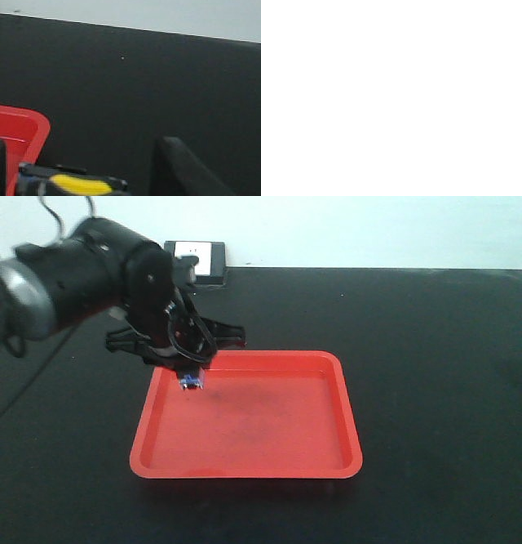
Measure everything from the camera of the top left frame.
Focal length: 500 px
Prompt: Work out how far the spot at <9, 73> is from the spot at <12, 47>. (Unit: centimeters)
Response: 8.8 cm

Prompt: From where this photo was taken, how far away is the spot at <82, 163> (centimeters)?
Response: 56.3 cm

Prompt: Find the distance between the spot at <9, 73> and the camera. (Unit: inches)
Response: 28.8 in

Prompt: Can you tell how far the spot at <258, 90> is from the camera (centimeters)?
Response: 74.7 cm

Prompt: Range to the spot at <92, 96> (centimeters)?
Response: 69.0 cm

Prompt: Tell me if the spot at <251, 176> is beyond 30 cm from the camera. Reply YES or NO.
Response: YES

